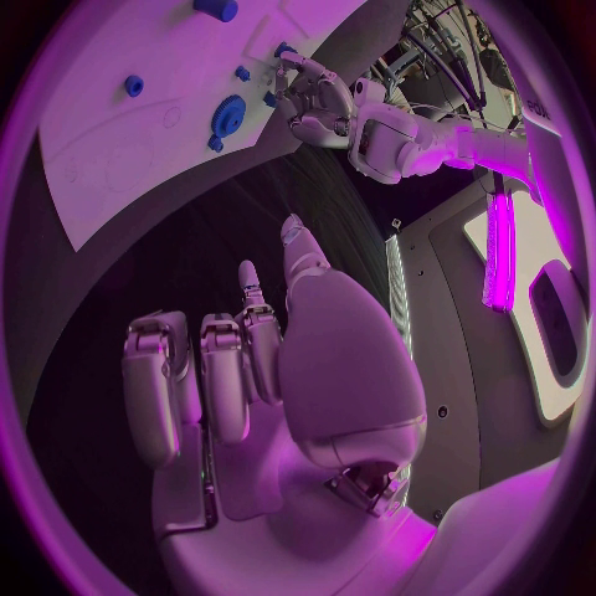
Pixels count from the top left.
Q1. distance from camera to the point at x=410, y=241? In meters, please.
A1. 2.02 m

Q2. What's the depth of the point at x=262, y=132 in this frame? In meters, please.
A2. 0.34 m

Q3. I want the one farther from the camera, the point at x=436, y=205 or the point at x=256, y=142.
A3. the point at x=436, y=205

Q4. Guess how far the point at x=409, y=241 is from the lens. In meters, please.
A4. 2.05 m

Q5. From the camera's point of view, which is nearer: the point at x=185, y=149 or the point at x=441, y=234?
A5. the point at x=185, y=149

